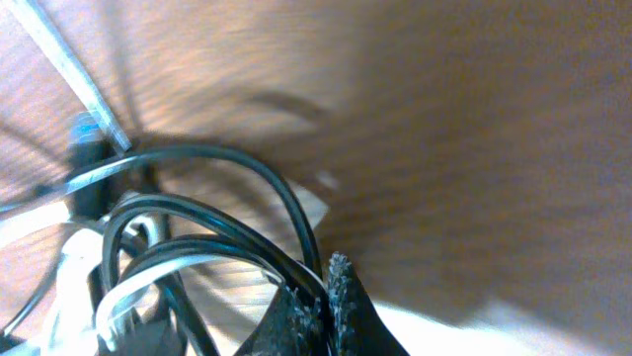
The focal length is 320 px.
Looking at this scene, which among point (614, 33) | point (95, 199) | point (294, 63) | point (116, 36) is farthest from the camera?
point (95, 199)

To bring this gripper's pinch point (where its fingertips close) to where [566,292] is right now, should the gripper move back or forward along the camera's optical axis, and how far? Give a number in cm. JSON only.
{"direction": "back", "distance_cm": 2.0}

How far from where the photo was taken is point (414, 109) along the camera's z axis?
0.08 metres

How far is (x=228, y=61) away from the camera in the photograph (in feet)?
0.31

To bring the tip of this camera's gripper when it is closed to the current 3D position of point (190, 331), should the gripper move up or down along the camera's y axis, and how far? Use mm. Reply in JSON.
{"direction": "down", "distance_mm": 21}

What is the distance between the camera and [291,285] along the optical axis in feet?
0.27

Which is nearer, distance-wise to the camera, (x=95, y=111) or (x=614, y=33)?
(x=614, y=33)

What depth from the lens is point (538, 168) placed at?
0.07 m

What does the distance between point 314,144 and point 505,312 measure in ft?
0.22

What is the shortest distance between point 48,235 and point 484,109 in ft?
0.63

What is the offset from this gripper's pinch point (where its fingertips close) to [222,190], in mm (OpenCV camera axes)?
(-30, -30, 12)

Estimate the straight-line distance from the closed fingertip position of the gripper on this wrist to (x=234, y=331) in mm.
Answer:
46

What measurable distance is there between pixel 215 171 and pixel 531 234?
0.298ft

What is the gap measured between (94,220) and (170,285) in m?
0.05

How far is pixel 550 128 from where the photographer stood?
69mm

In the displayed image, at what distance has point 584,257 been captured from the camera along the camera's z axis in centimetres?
7.2

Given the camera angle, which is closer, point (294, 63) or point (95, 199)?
point (294, 63)

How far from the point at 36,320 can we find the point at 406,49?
0.782 feet

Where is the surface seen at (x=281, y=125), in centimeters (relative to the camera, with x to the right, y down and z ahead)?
(-0.9, -1.5, 9.3)

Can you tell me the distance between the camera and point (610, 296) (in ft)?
0.23

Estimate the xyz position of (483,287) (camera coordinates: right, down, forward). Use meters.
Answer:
(0.044, 0.029, 0.082)

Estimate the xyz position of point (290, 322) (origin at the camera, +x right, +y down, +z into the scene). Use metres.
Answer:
(-0.004, 0.028, 0.061)

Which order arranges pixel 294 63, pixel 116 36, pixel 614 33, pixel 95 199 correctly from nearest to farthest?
pixel 614 33
pixel 294 63
pixel 116 36
pixel 95 199

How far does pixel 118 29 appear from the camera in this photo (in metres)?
0.11

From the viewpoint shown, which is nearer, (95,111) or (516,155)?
(516,155)

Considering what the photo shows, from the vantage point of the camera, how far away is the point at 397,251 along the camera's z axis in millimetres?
89

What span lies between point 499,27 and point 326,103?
0.04m
